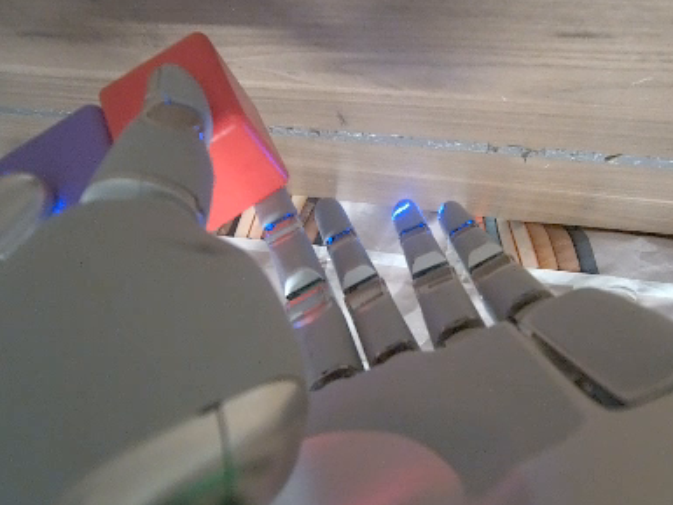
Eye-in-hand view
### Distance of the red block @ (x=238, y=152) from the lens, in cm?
13.1 cm

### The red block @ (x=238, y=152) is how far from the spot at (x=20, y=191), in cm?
5.7 cm

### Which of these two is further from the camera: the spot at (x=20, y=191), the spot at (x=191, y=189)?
the spot at (x=20, y=191)

